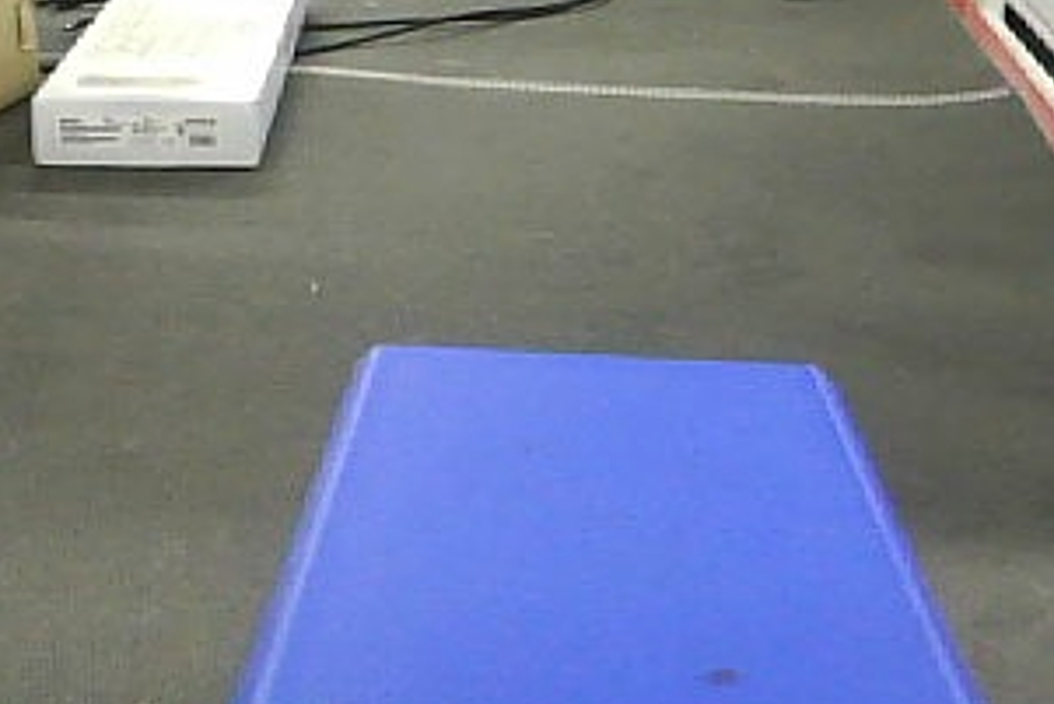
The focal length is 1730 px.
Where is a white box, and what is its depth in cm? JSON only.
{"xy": [169, 85], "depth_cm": 111.8}
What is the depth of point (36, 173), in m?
1.088
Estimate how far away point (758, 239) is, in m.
1.016
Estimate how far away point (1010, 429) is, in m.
0.779
